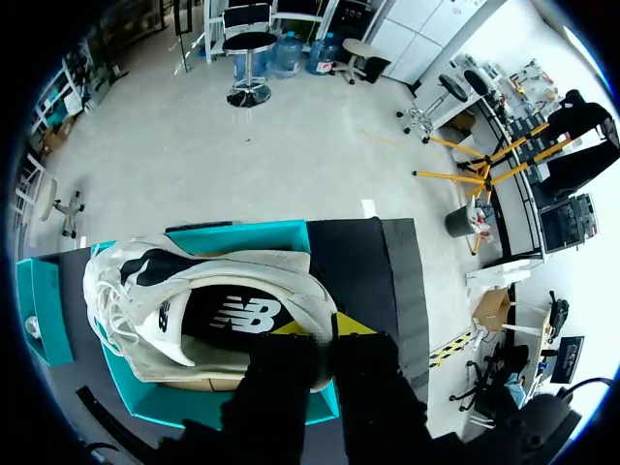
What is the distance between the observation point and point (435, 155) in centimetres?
173.6

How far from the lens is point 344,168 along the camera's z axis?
1380mm

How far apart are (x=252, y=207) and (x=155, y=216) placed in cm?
67.4

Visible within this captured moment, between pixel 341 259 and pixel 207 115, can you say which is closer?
pixel 341 259

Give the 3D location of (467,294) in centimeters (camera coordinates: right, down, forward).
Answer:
(130.8, 52.0, 149.0)

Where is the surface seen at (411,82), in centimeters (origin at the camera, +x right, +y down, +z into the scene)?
(113.4, -205.0, 192.3)

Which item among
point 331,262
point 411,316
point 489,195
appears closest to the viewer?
point 331,262

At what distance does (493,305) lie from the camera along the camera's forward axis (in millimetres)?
1333

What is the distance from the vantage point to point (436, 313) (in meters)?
1.349

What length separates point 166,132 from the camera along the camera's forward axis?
1.068m

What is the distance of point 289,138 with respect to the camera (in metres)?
1.318

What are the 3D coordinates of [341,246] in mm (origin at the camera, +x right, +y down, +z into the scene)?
(34, 17, 419)

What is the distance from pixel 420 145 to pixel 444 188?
18.77 inches

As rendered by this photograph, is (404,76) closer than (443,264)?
No

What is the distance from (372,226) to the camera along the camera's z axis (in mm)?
451

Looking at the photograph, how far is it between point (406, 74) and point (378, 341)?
9.448 feet

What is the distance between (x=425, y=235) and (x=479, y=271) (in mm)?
639

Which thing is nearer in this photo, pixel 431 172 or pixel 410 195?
pixel 410 195

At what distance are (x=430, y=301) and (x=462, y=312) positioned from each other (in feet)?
1.541

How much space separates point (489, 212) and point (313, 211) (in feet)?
4.681

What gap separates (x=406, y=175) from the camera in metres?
1.537

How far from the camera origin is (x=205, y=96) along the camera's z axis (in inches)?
47.96

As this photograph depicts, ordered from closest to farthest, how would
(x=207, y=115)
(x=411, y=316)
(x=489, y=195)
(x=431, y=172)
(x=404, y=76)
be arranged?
(x=411, y=316) → (x=207, y=115) → (x=489, y=195) → (x=431, y=172) → (x=404, y=76)
